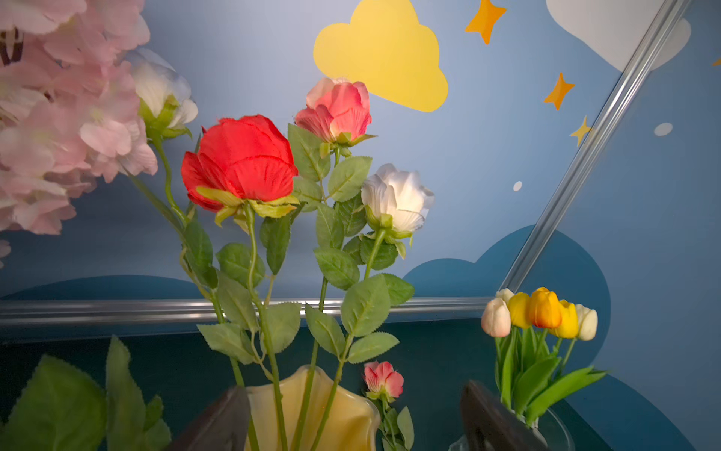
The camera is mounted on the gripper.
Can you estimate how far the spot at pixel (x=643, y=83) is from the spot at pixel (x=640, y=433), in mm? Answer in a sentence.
The distance separating the spot at pixel (x=640, y=433) and the spot at pixel (x=643, y=83) is roughly 702 millimetres.
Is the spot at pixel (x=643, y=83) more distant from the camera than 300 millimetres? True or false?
True.
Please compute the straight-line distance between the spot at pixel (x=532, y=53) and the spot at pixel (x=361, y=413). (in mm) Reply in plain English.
Straight-line distance, the spot at pixel (x=532, y=53) to the spot at pixel (x=361, y=413): 624 millimetres.
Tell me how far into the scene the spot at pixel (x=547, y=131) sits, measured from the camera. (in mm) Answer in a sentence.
The depth at the spot at pixel (x=547, y=131) is 576 millimetres.
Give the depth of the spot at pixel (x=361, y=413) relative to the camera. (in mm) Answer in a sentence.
From where the picture was taken, the spot at pixel (x=361, y=413) is about 232 millimetres away.
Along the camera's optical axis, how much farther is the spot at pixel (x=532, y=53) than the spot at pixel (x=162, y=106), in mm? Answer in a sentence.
The extra depth of the spot at pixel (x=532, y=53) over the spot at pixel (x=162, y=106) is 270 millimetres.
